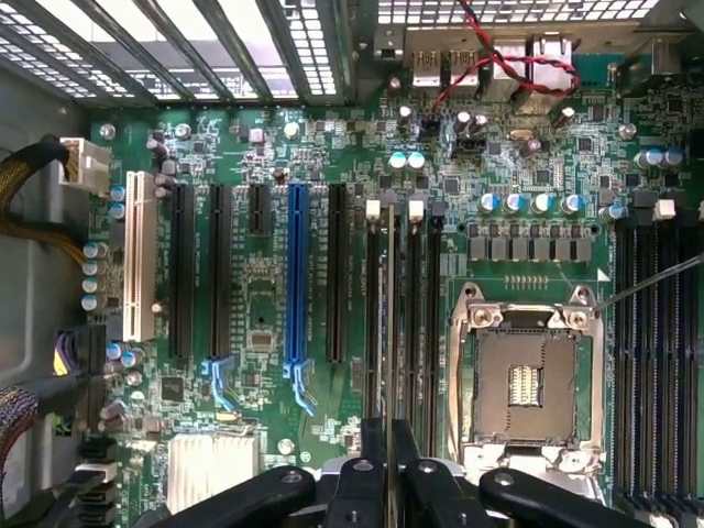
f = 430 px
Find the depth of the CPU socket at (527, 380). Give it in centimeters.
About 21.8 centimeters
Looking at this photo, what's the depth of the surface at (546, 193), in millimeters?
About 220 millimeters
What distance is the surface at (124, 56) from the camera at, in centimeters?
About 18.1 centimeters
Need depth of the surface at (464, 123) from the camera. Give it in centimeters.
About 21.3 centimeters
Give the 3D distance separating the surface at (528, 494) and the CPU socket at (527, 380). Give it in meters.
About 0.142 meters
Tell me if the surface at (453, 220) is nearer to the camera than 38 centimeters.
Yes
